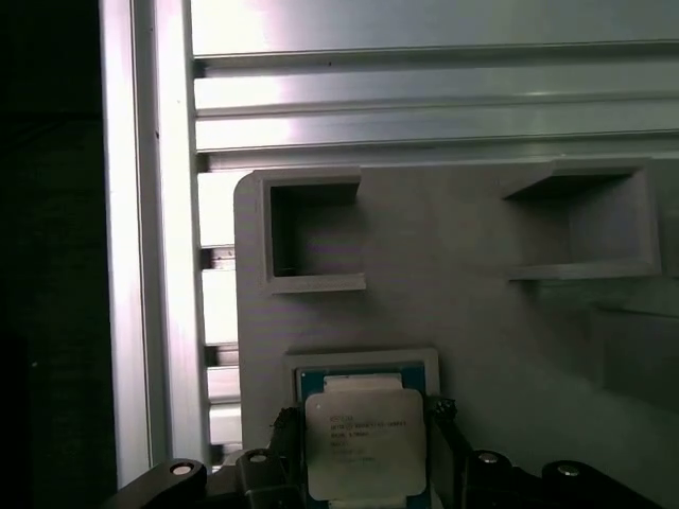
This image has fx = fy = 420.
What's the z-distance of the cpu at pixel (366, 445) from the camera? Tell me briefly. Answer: Depth: 0.146 m.
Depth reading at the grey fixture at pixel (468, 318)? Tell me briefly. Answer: Maybe 0.168 m.
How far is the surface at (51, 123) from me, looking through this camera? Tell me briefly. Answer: The camera is 1.002 m from the surface at (51, 123).
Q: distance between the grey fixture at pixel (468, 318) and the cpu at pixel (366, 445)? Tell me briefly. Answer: Roughly 0.063 m in a straight line.
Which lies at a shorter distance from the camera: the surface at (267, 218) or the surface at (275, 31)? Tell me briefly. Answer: The surface at (267, 218), by the look of it.
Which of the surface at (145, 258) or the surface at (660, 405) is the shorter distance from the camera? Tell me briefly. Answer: It's the surface at (660, 405).
